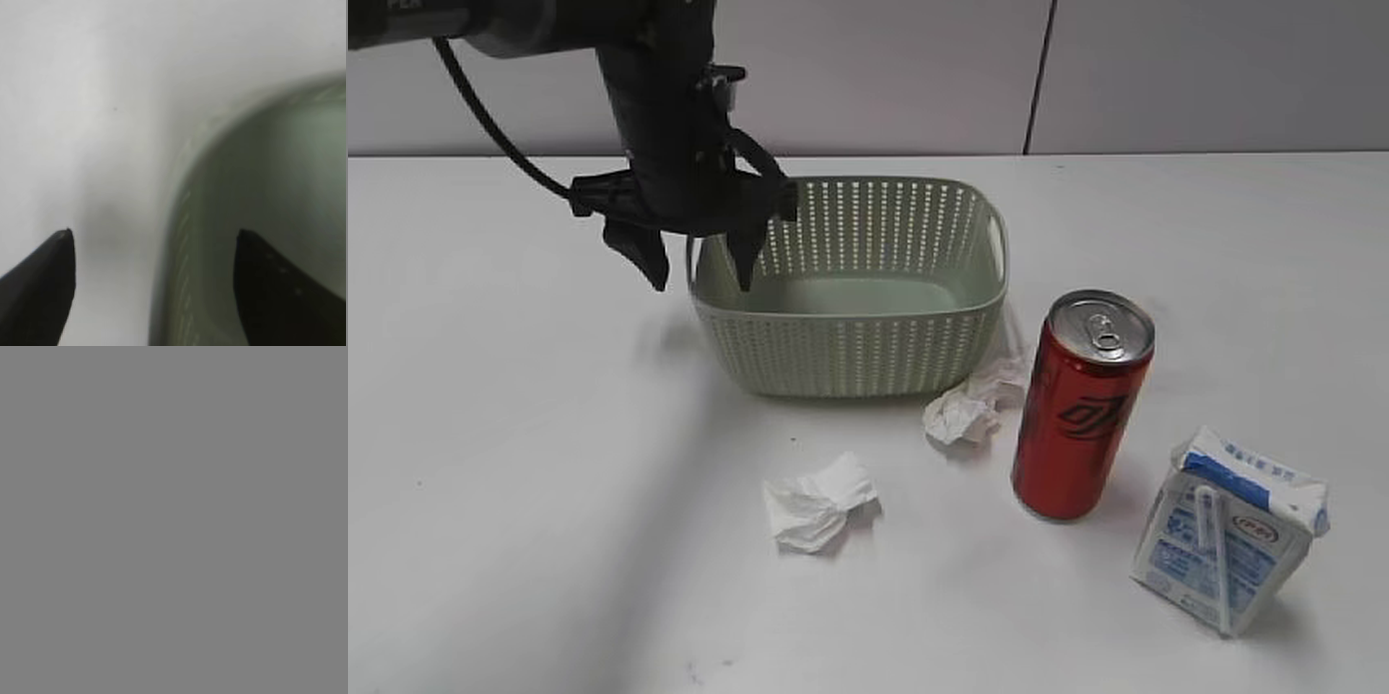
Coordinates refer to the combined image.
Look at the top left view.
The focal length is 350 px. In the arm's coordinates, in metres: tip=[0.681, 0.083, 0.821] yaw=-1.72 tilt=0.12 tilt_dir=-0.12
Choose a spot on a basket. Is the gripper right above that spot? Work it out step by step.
Basket: at (262, 195)
Spot straight below the gripper: (154, 205)
Offset right in the image ≈ 0.050 m
Offset up in the image ≈ 0.006 m
Image right, in the arm's axes = (cos(yaw), sin(yaw)) = (cos(-1.72), sin(-1.72)) = (-0.149, -0.989)
Image up, in the arm's axes = (-sin(yaw), cos(yaw)) = (0.989, -0.149)
Move = offset right * image right + offset up * image up = 0.050 * (-0.149, -0.989) + 0.006 * (0.989, -0.149) = (-0.002, -0.050) m
Goal = tip + move = (0.681, 0.083) + (-0.002, -0.050) = (0.679, 0.033) m
Length of the move = sqrt((-0.002)^2 + (-0.050)^2) = 0.050 m
Lined up (within 0.02 m)? 0.050 >= 0.02, so no
